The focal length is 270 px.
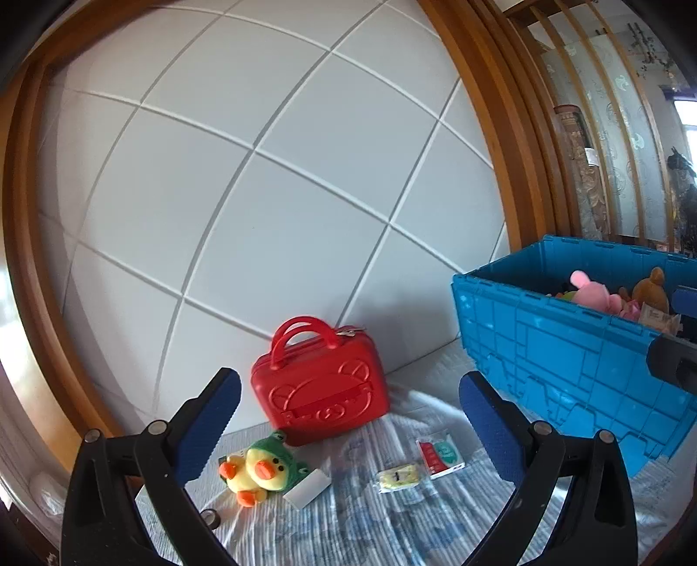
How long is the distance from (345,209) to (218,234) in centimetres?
33.8

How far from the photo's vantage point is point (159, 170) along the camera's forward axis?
0.518 meters

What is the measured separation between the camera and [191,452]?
6.6 cm

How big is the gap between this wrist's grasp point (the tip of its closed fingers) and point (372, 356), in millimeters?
461

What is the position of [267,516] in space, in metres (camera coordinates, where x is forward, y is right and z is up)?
(0.400, -0.169, -0.465)

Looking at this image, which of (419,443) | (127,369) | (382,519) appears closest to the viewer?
(382,519)

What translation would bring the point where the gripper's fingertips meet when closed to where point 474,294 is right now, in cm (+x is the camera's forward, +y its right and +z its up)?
(36.7, 25.5, 3.4)

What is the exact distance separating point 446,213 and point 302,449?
2.626ft

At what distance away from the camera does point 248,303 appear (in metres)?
0.663

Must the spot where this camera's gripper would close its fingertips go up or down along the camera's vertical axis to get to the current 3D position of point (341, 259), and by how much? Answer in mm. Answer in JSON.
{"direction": "up", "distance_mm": 129}

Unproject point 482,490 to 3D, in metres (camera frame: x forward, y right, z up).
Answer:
(0.343, 0.246, -0.356)

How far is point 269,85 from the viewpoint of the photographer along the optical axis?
21.75 inches

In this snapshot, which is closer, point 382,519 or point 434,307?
point 382,519

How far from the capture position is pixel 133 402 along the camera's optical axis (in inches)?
23.33

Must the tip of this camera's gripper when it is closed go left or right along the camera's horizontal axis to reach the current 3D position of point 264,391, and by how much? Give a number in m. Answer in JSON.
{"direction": "left", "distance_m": 0.177}

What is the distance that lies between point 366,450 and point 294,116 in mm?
860

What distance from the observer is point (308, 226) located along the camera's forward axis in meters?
0.671

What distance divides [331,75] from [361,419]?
0.949 m

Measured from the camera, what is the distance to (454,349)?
2.678 feet

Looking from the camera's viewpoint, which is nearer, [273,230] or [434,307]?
[273,230]

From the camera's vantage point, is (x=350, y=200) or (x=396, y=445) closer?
(x=396, y=445)

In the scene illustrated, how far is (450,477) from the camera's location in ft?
1.316

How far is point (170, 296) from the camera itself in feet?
1.951

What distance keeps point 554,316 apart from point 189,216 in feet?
2.596

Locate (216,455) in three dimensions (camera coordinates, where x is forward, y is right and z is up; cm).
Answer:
(60.9, -38.1, -46.9)

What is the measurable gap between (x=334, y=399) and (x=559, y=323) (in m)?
0.473

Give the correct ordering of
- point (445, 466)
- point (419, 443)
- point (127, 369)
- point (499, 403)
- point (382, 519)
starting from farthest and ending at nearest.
point (127, 369) > point (419, 443) > point (445, 466) > point (382, 519) > point (499, 403)
